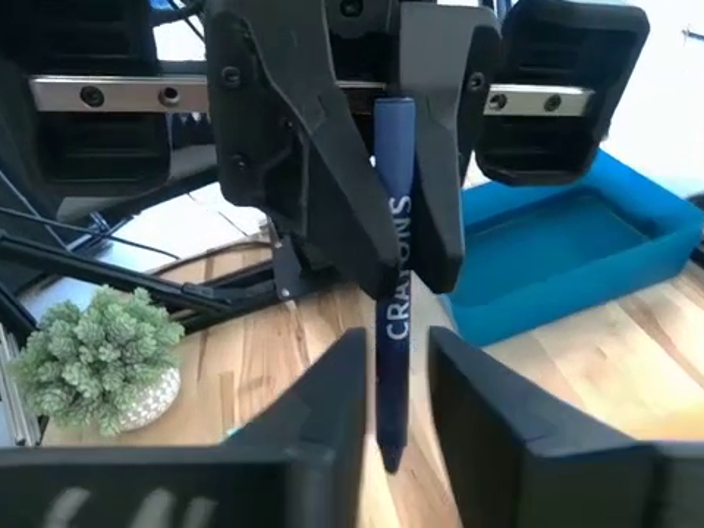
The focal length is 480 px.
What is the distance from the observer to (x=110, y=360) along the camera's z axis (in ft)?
1.446

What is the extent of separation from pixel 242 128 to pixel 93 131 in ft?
0.176

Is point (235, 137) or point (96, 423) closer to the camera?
point (235, 137)

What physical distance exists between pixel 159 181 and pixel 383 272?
94 mm

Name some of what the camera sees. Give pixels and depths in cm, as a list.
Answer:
- blue crayon (395, 294): 9.8 cm

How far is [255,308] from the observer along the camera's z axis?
61.0 centimetres

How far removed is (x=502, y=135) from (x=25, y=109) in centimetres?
15.4

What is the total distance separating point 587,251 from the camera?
0.536m

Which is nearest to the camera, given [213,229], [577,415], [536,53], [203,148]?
[577,415]

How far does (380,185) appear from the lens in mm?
92

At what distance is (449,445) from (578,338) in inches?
16.44

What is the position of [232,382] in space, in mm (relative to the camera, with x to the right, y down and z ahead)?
(-133, 131, 529)

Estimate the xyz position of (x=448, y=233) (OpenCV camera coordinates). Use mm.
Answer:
(18, -6, 88)

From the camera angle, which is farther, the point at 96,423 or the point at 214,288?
the point at 214,288

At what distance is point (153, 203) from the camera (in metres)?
0.896

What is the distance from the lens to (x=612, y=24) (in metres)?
0.149

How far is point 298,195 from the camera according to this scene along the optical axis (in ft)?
0.415

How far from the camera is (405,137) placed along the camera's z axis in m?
0.094
